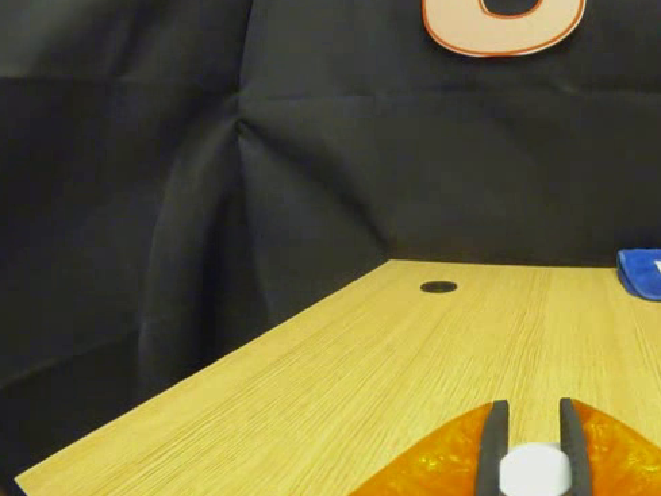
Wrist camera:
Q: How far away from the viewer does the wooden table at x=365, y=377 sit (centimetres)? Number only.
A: 39.6
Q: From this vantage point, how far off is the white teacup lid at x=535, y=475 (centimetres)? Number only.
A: 9.4
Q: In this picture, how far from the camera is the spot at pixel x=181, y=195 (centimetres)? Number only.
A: 66.1
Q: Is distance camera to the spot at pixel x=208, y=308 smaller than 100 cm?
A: yes
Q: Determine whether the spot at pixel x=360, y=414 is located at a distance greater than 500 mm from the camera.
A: no
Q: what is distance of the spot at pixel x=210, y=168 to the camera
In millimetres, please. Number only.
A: 699
